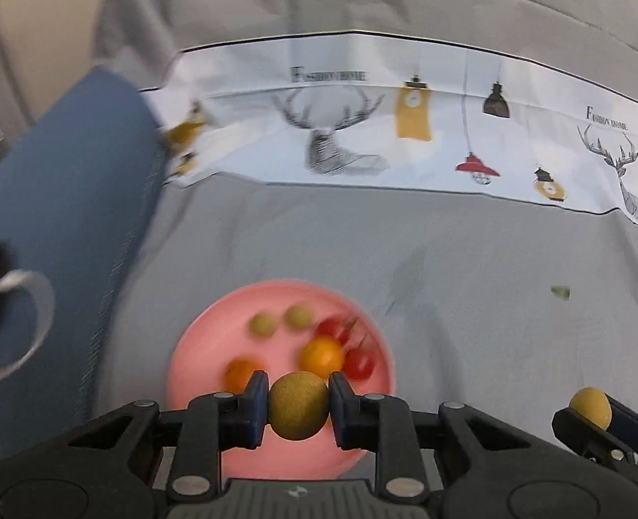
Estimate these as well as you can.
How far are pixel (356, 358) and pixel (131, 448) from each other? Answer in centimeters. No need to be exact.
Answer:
roughly 26cm
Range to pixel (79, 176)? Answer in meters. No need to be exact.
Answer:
roughly 0.32m
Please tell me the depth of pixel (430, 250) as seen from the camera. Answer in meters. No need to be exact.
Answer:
roughly 0.44m
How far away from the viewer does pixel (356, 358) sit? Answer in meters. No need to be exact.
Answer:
roughly 0.31m
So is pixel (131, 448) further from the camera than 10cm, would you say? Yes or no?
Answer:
no
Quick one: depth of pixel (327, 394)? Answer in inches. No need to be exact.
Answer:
roughly 5in
